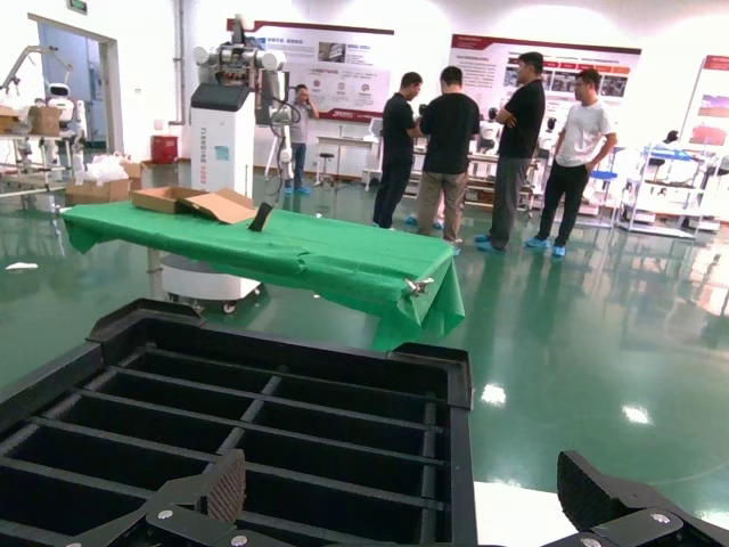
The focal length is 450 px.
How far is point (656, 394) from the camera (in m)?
2.146
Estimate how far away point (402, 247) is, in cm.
101.3
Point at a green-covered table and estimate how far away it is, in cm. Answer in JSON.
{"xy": [286, 256], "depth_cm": 89.2}
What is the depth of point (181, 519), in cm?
10.7
